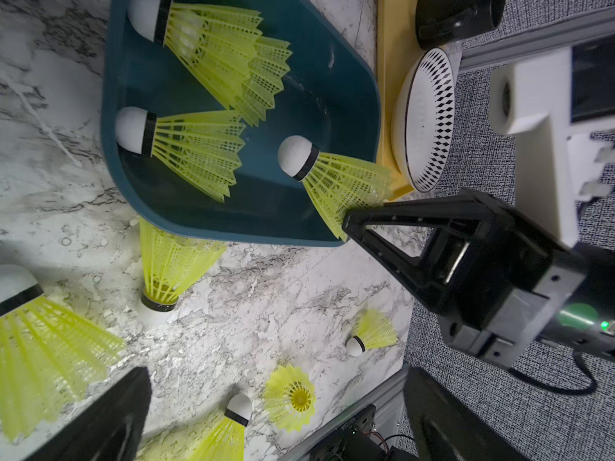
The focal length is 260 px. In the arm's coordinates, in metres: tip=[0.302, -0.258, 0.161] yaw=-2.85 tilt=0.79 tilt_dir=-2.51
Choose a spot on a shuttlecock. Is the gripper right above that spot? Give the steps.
Shuttlecock: at (54, 352)
Spot straight below the gripper: (154, 280)
Gap right in the image ~ -0.055 m
Gap up in the image ~ -0.018 m
Image right, in the arm's axes = (cos(yaw), sin(yaw)) = (cos(-2.85), sin(-2.85)) = (-0.958, -0.287)
Image up, in the arm's axes = (-sin(yaw), cos(yaw)) = (0.287, -0.958)
Move = gap right * image right + gap up * image up = -0.055 * (-0.958, -0.287) + (-0.018) * (0.287, -0.958) = (0.048, 0.033) m
New position = tip + move = (0.302, -0.258) + (0.048, 0.033) = (0.350, -0.225) m
Length of the move = sqrt(0.048**2 + 0.033**2) = 0.058 m
Lined up (within 0.02 m)? 0.058 >= 0.02, so no
